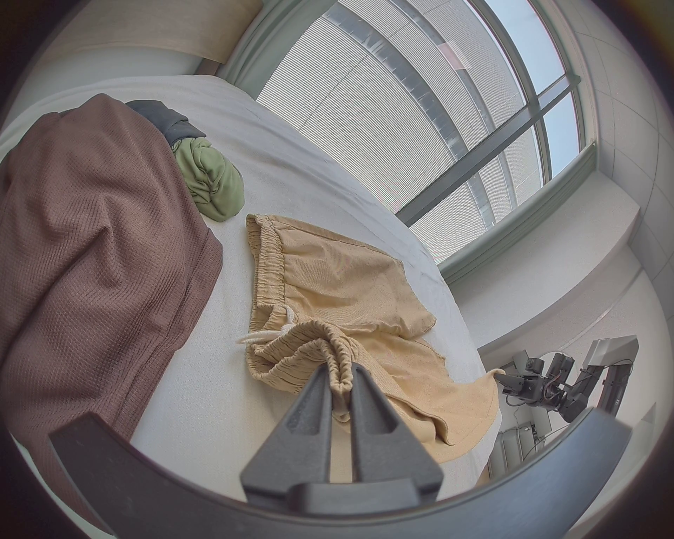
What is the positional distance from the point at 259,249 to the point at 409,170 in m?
1.379

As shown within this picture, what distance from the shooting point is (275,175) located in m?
0.347

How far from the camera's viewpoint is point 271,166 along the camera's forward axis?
1.173ft

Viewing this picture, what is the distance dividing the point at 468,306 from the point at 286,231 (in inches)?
85.60

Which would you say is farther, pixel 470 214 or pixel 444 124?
pixel 470 214

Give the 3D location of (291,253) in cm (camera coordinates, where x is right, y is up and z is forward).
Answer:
(-5.6, 2.1, 22.2)

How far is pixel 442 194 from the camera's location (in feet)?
4.020

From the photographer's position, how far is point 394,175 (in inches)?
48.11

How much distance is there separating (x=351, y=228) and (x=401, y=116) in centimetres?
104.9

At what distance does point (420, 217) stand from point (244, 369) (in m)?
1.546

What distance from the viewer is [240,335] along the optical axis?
15.0 cm

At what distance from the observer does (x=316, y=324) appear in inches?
3.61

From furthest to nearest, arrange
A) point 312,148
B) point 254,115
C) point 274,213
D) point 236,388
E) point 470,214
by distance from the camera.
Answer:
point 470,214
point 312,148
point 254,115
point 274,213
point 236,388

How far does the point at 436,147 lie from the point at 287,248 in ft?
4.712

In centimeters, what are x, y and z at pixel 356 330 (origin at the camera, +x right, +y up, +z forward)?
(2.5, -7.5, 22.0)

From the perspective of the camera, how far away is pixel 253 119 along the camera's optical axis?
46.8 cm

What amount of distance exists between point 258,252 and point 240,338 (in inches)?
4.03

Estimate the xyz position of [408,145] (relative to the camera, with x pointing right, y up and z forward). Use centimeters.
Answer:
(49.7, 85.9, 105.7)

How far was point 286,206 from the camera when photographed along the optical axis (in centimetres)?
31.7

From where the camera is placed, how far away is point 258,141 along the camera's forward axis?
38.6 cm

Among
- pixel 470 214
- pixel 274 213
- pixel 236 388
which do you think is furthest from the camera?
pixel 470 214

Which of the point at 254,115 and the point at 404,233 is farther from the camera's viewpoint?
the point at 404,233

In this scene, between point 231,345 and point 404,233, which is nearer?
point 231,345
